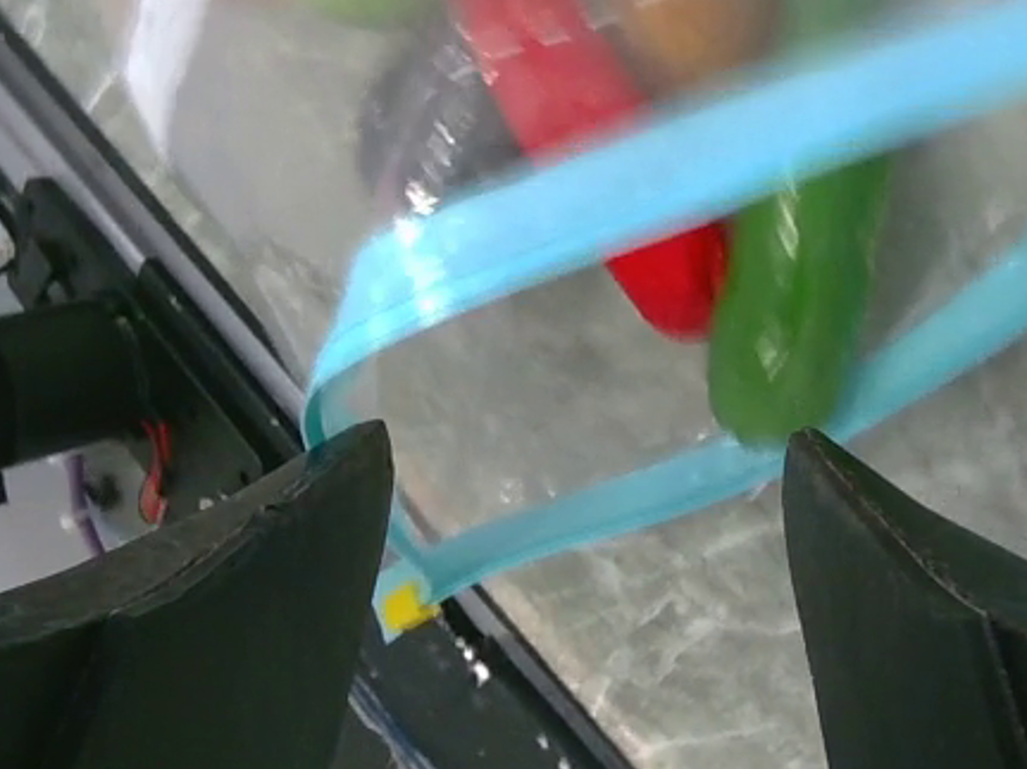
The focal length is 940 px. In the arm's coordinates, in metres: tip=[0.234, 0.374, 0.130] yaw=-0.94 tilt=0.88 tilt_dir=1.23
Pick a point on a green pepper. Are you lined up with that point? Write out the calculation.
Green pepper: at (794, 301)
Going straight down, the gripper lands at: (778, 365)
Offset right in the image ≈ 0.003 m
Offset up in the image ≈ 0.015 m
Image right, in the arm's axes = (cos(yaw), sin(yaw)) = (cos(-0.94), sin(-0.94)) = (0.590, -0.808)
Image up, in the arm's axes = (-sin(yaw), cos(yaw)) = (0.808, 0.590)
Move = offset right · image right + offset up · image up = 0.003 · (0.590, -0.808) + 0.015 · (0.808, 0.590) = (0.014, 0.006) m
Target = tip + move = (0.234, 0.374) + (0.014, 0.006) = (0.248, 0.380) m
Distance to move = √(0.014² + 0.006²) = 0.015 m
Lined up (within 0.02 m)? 0.015 < 0.02, so yes
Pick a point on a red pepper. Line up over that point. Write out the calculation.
Red pepper: at (561, 86)
Going straight down, the gripper lands at: (778, 365)
Offset right in the image ≈ -0.050 m
Offset up in the image ≈ 0.062 m
Image right, in the arm's axes = (cos(yaw), sin(yaw)) = (cos(-0.94), sin(-0.94)) = (0.590, -0.808)
Image up, in the arm's axes = (-sin(yaw), cos(yaw)) = (0.808, 0.590)
Move = offset right · image right + offset up · image up = -0.050 · (0.590, -0.808) + 0.062 · (0.808, 0.590) = (0.021, 0.077) m
Target = tip + move = (0.234, 0.374) + (0.021, 0.077) = (0.255, 0.451) m
Distance to move = √(0.021² + 0.077²) = 0.080 m
Already lined up (within 0.02 m)? 0.080 ≥ 0.02, so no
